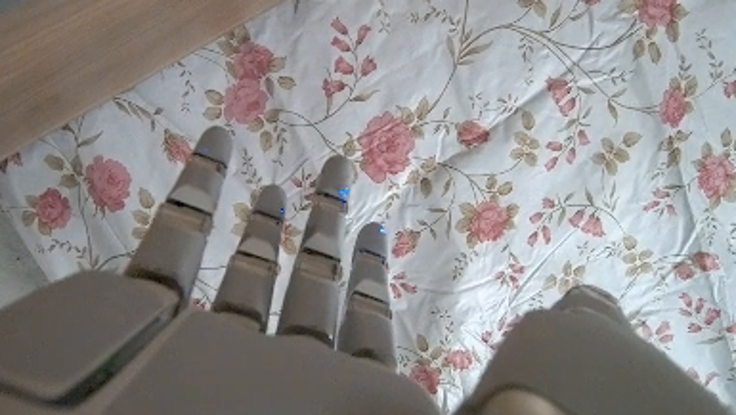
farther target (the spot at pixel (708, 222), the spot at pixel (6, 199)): the spot at pixel (708, 222)
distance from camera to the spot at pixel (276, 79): 56.2 centimetres
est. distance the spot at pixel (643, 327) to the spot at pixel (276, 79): 64.8 centimetres
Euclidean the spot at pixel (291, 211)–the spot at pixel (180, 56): 22.4 centimetres
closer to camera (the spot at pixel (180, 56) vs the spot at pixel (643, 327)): the spot at pixel (180, 56)
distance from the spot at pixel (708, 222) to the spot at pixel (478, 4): 44.2 centimetres
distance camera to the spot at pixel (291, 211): 59.3 centimetres
